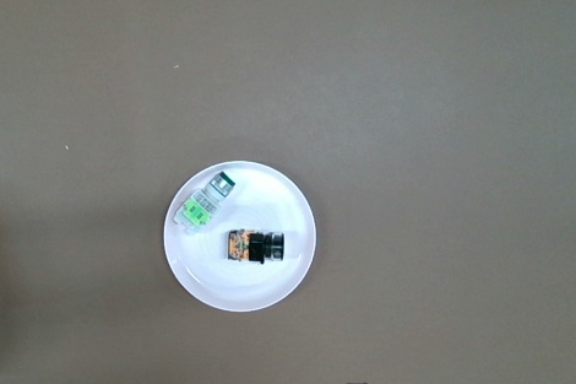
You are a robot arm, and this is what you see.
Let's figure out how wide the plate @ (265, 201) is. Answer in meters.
Approximately 0.185 m
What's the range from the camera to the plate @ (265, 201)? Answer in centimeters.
Approximately 58.5 cm
